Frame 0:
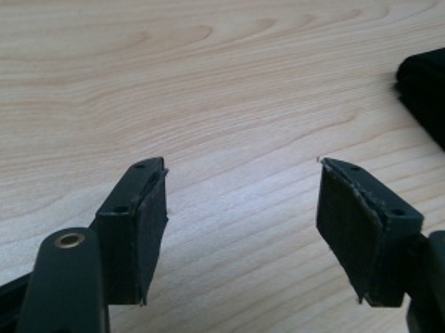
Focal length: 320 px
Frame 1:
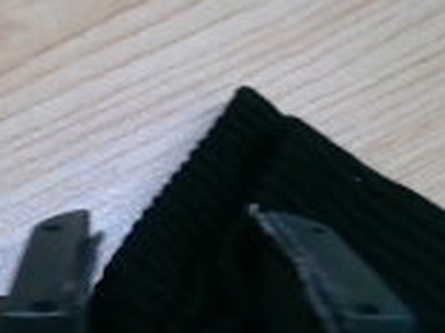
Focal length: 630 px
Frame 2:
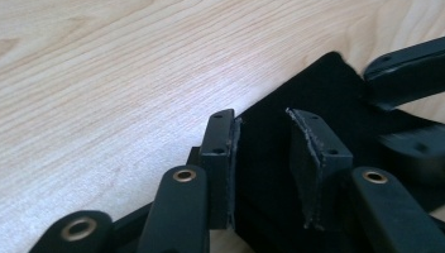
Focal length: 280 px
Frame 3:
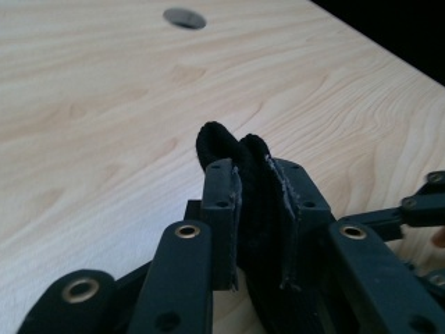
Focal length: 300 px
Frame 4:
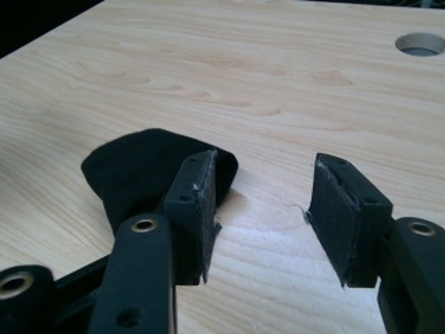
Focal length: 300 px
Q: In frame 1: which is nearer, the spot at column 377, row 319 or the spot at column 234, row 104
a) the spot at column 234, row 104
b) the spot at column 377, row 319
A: b
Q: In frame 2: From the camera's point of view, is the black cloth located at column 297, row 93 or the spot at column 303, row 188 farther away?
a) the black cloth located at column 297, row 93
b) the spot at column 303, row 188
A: a
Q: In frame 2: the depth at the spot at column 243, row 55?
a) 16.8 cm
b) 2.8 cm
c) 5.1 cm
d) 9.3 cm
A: a
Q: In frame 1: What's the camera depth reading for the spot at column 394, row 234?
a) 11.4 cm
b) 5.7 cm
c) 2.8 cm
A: a
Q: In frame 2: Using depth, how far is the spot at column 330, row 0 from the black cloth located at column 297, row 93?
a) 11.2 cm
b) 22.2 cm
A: a
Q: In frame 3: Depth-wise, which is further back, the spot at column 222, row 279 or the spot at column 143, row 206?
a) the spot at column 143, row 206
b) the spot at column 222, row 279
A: a
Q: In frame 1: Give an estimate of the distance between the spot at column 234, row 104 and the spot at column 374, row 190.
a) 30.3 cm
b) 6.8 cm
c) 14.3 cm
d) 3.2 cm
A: d
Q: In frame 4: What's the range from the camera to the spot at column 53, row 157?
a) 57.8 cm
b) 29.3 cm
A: b
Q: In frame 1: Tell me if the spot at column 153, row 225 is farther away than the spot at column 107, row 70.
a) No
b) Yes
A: a
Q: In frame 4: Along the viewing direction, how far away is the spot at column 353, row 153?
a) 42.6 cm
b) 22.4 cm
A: b
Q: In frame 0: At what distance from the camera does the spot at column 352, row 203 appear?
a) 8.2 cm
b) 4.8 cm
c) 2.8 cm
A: a
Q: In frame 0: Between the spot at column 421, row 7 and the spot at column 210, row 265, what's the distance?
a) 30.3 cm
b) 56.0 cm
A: a
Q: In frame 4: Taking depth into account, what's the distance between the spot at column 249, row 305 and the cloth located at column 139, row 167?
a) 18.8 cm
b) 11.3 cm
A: b
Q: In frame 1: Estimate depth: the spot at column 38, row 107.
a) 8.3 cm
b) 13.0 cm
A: b
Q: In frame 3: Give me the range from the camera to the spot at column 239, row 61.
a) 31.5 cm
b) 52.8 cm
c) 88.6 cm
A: a
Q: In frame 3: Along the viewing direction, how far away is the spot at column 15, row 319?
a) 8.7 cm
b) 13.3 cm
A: b
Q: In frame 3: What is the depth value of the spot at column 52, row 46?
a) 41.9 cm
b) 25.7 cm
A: b
